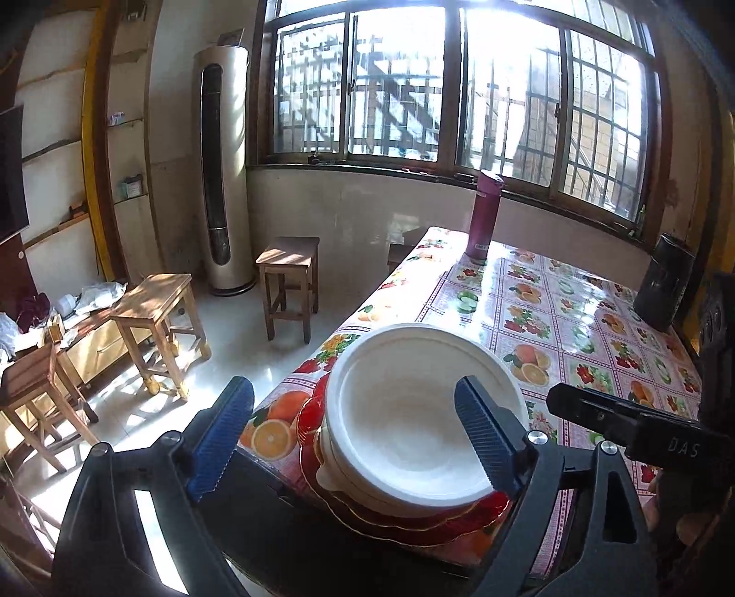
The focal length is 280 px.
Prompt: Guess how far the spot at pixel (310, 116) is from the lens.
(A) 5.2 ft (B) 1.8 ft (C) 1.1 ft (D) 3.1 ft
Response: (A)

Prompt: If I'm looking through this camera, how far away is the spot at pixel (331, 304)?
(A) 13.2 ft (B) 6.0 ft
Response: (B)

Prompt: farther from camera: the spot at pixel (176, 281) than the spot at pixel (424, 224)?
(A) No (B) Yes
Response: (A)

